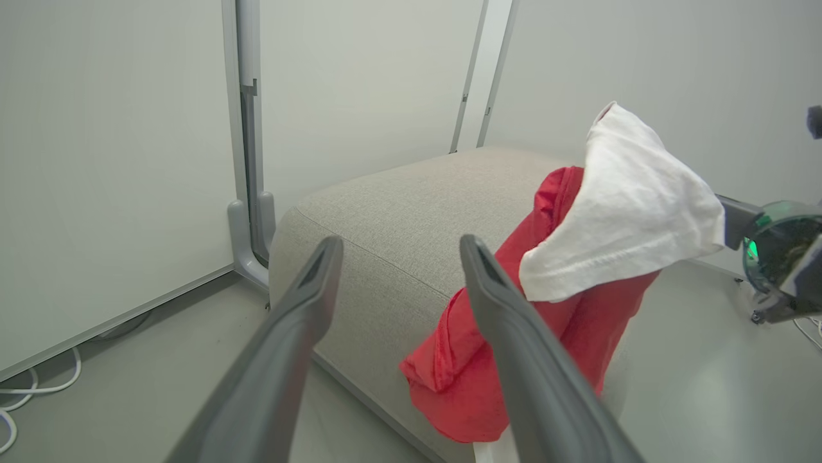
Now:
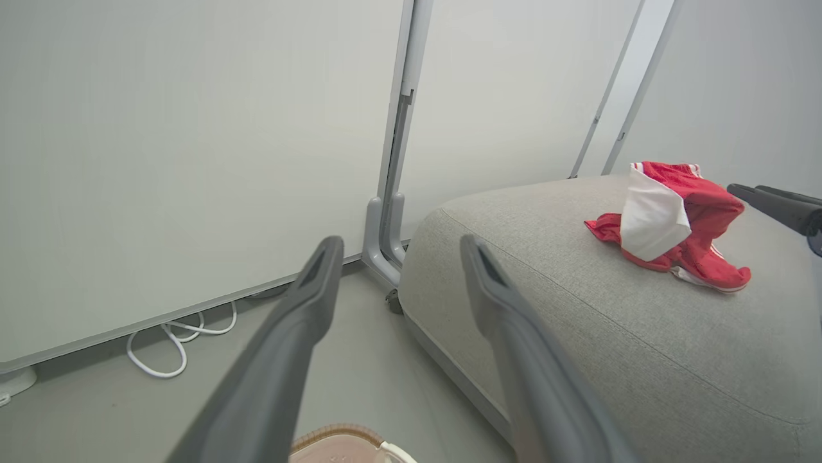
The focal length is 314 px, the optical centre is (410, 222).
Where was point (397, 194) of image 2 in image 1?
[263, 194]
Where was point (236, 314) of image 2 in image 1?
[80, 362]
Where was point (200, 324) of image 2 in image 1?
[33, 384]
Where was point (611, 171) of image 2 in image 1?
[484, 143]
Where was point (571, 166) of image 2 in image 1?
[450, 142]
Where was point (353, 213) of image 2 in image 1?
[213, 220]
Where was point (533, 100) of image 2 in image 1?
[398, 82]
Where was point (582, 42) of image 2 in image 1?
[437, 22]
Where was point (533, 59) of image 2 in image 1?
[389, 41]
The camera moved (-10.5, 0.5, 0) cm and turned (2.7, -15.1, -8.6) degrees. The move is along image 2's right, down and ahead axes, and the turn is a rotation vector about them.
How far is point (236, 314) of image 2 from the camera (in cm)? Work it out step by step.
Same point in image 1: (80, 362)
Lens distortion: too large to triangulate
Depth: about 68.6 cm
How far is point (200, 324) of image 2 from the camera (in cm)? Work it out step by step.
Same point in image 1: (33, 384)
Lens distortion: too large to triangulate
Depth: about 63.8 cm
